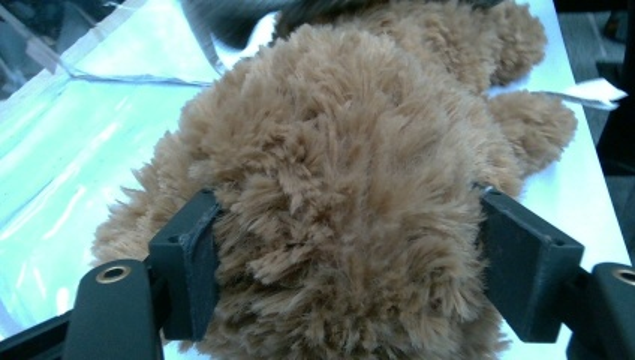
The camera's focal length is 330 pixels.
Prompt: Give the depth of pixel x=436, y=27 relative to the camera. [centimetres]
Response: About 18.3 centimetres from the camera.

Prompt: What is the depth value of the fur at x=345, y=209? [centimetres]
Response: The camera is 7.6 centimetres from the fur at x=345, y=209.

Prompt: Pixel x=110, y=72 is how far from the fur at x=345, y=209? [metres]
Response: About 0.380 metres.

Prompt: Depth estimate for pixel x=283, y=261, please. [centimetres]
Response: Depth: 7.5 centimetres.

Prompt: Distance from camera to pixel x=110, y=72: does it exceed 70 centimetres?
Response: no

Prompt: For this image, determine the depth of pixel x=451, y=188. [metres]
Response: Roughly 0.083 metres.

